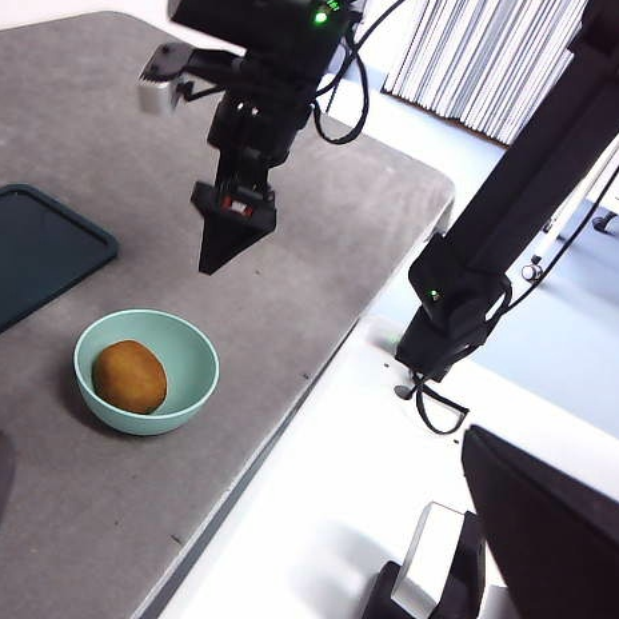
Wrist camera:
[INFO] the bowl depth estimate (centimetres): 54.8
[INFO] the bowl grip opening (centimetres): 12.0
